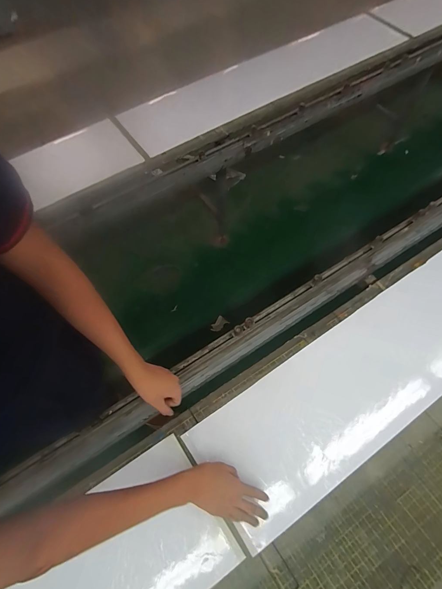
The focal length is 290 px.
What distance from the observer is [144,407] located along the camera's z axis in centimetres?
71.5

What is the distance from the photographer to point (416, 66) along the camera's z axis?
4.733ft

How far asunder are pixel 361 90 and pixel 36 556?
179.2 centimetres

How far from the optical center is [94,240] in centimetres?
179.7

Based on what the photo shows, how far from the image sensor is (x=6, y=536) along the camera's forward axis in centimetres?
32.9

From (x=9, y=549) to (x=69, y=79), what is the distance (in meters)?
1.627

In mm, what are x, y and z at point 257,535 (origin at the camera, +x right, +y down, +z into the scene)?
(80, 524, 576)

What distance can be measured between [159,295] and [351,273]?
117.1 cm

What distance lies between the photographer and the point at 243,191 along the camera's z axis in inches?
84.84

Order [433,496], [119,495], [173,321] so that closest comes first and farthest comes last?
[119,495] < [433,496] < [173,321]

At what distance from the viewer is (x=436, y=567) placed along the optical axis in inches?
22.05

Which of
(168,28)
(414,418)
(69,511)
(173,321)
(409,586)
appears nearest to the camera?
(69,511)

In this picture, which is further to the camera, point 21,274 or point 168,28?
point 168,28

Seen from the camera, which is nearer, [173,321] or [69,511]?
[69,511]

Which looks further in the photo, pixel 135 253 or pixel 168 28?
pixel 135 253

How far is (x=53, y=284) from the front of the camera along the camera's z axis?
42.2cm

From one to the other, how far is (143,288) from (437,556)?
1.637 meters

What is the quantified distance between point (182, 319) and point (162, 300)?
6.90 inches

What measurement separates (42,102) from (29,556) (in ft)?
5.380

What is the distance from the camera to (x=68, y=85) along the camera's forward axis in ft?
4.402

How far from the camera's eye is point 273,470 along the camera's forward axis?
2.246ft

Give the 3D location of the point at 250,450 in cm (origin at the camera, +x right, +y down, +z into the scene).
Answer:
(7.7, 41.7, 72.9)

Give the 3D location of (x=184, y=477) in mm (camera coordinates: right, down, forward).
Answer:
(-73, 368, 541)
